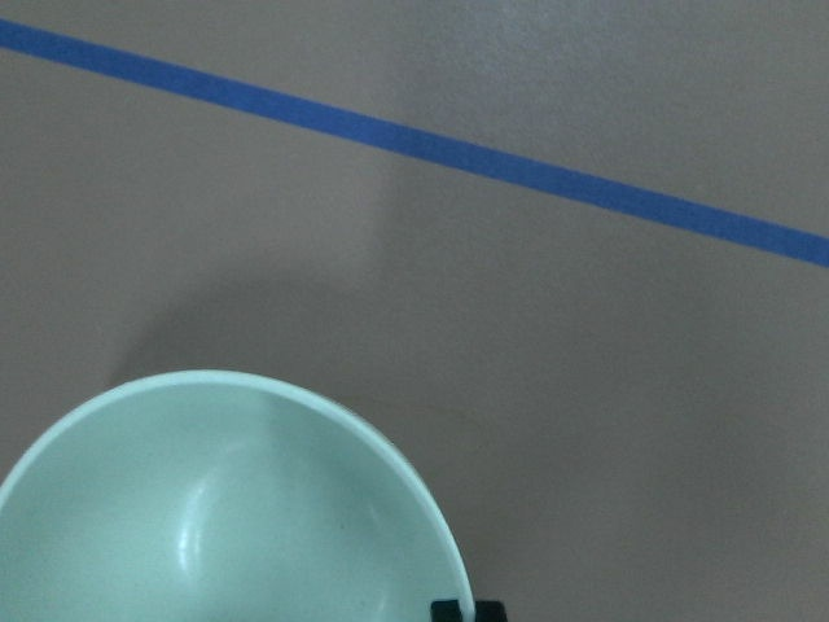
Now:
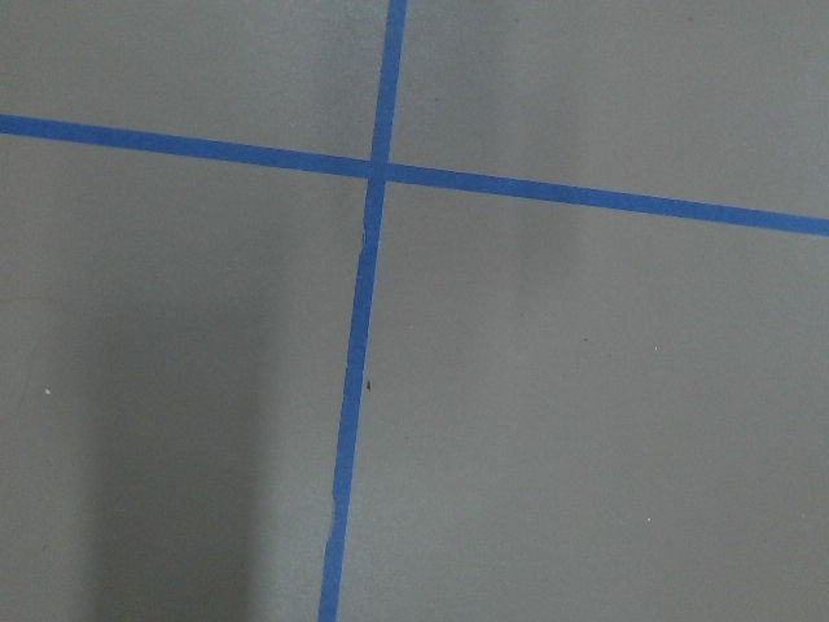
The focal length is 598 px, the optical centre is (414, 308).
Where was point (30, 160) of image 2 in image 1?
[466, 205]
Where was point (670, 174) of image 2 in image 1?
out of view
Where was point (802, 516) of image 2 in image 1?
out of view
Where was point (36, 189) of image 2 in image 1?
[468, 250]
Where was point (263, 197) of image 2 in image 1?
[797, 308]
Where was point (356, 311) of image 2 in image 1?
out of view
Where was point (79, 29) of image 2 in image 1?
[564, 23]
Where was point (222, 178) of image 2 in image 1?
[739, 270]
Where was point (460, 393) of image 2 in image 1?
out of view
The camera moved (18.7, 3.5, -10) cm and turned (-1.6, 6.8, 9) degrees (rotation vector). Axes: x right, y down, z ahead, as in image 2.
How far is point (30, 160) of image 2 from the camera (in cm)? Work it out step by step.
Match in image 1: (466, 205)
Lens distortion: small
Without the rotation = (466, 205) rotated by (1.6, -6.8, -9) degrees = (377, 187)
Disparity in x = 377 - 30 = 347 px
Pixels from centre = 377 - 414 = -37 px
Depth = (focal length × move right - pixels from centre × move ahead) / disparity = (598 × 18.7 - (-37) × (-10)) / 347 = (11182.6 - 370) / 347 = 10812.6 / 347 = 31.2 cm
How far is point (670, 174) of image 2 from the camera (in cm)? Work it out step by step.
Match in image 1: out of view, so can't triangulate
Depth by eye ≈ 34.4 cm
